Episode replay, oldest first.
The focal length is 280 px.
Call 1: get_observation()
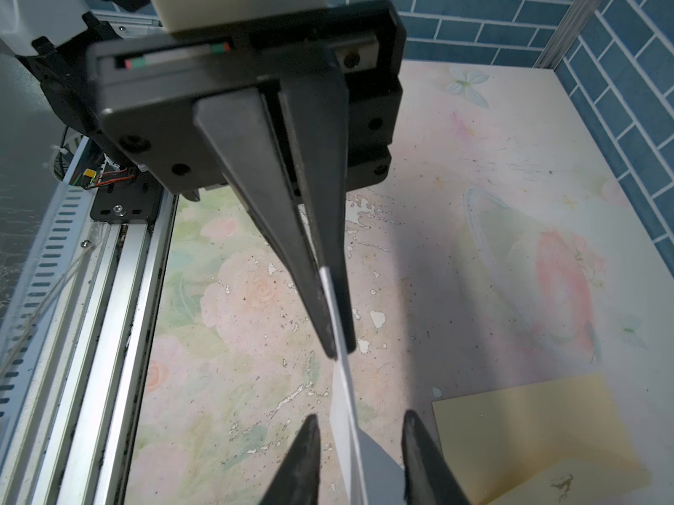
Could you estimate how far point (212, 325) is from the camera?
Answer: Approx. 0.328 meters
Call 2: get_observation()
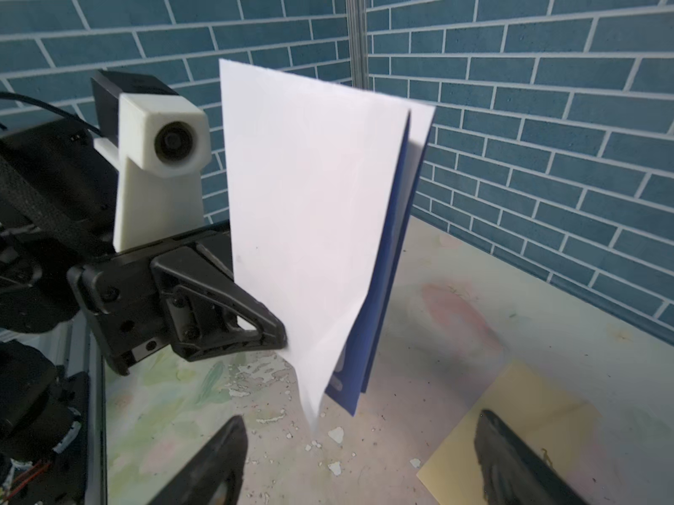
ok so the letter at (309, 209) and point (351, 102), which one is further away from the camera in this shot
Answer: The letter at (309, 209)
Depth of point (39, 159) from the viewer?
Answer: Approx. 0.182 meters
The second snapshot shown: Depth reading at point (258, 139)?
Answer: Approx. 0.115 meters
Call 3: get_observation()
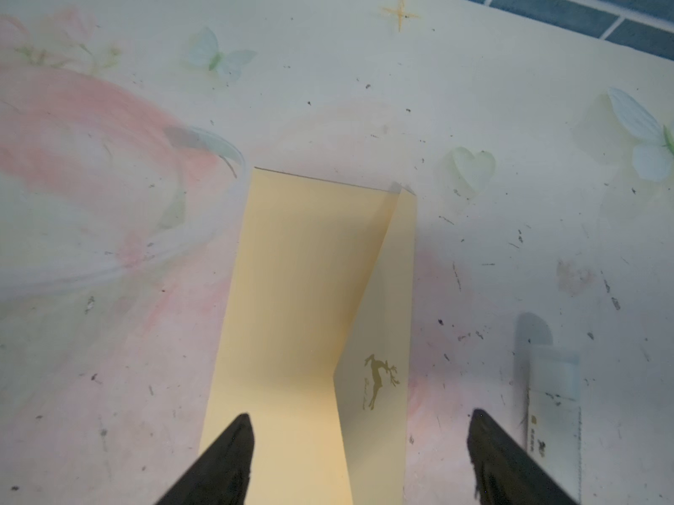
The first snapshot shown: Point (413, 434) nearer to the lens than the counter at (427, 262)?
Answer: Yes
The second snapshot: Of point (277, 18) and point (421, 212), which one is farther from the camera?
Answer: Point (421, 212)
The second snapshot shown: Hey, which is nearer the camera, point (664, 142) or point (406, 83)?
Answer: Point (664, 142)
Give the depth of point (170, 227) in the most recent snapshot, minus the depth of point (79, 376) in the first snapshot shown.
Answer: -0.122 meters
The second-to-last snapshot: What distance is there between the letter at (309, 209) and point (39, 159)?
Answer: Approx. 0.182 meters
